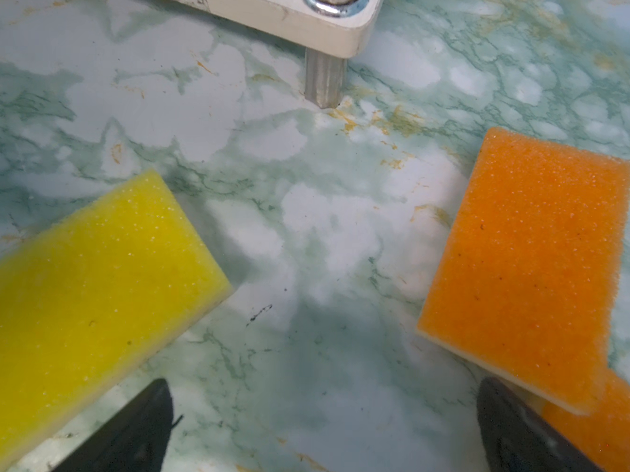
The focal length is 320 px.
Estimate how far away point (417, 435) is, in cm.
14.5
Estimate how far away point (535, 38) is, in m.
0.23
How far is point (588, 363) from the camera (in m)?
0.12
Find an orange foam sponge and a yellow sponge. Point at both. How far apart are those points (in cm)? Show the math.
Orange foam sponge: at (523, 288), depth ≈ 14.0 cm
Yellow sponge: at (21, 345), depth ≈ 12.7 cm
Offset in the image plane ≈ 21.1 cm
Depth offset = 14.0 − 12.7 = 1.3 cm
Straight-line distance = √(offset in the image plane² + depth offset²) = √(21.1² + 1.3²) = 21.1 cm
